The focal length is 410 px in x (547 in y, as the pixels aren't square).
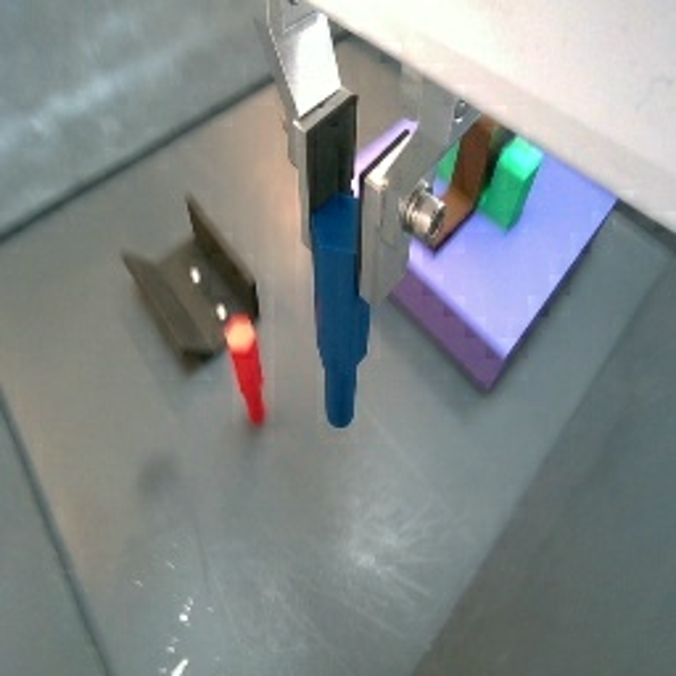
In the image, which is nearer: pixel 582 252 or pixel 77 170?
pixel 582 252

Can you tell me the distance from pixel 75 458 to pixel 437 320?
0.354 m

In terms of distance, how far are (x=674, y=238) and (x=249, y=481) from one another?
0.528 m

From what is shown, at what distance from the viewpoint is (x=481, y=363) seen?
38.9cm

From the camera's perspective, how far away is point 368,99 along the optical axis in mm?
619

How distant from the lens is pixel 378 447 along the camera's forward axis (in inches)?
15.01

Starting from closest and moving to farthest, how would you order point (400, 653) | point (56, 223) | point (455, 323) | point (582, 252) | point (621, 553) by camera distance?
point (621, 553) → point (400, 653) → point (455, 323) → point (582, 252) → point (56, 223)

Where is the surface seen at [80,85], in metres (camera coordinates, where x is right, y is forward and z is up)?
(-0.311, 0.508, 0.235)

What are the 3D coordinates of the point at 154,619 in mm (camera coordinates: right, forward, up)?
(-136, 317, -164)

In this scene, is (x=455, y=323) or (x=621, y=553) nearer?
(x=621, y=553)

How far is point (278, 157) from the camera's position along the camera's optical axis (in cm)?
55.7

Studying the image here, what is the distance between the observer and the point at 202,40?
1.893ft

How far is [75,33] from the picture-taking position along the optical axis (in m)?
0.495

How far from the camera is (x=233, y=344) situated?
30.6cm

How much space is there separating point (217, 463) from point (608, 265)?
0.471 meters

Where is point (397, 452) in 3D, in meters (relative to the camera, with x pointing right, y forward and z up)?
(0.062, 0.379, -0.080)

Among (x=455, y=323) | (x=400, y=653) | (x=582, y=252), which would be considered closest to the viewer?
(x=400, y=653)

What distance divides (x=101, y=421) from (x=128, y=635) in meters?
0.148

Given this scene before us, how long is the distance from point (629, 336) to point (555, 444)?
13.4cm

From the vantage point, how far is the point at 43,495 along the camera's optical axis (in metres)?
0.356

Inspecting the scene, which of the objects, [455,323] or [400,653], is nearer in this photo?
[400,653]

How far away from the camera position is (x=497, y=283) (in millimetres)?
396

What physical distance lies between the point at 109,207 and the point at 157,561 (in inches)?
13.38
